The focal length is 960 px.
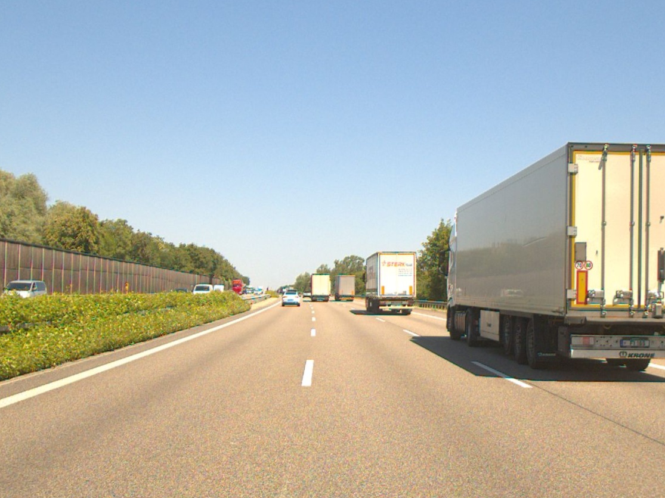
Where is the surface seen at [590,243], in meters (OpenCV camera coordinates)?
(4.12, -0.08, 15.24)

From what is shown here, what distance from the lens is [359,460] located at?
8709mm

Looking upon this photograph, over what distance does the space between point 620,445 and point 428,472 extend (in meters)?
2.55

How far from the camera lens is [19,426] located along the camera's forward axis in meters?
10.9

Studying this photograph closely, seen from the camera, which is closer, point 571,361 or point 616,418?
point 616,418

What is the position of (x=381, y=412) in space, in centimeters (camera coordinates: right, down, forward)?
(63, 201, 1231)

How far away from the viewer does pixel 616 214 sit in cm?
1561

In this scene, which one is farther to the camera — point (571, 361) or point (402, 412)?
point (571, 361)

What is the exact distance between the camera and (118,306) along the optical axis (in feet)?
100

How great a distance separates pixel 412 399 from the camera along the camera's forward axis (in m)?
14.0

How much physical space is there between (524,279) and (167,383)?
317 inches

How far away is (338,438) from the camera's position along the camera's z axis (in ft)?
32.8

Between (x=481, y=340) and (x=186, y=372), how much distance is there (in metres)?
10.3

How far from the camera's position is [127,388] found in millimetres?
15236

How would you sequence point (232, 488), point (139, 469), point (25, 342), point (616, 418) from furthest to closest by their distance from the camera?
point (25, 342), point (616, 418), point (139, 469), point (232, 488)

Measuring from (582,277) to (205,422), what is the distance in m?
7.17

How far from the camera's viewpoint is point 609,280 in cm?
1541

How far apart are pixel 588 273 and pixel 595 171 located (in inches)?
63.0

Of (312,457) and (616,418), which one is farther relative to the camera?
(616,418)

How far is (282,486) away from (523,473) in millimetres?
2082

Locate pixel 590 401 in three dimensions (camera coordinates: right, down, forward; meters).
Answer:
(3.69, 2.09, 13.58)

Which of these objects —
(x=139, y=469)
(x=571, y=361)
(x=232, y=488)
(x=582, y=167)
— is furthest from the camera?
(x=571, y=361)

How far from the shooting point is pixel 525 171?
20404 millimetres
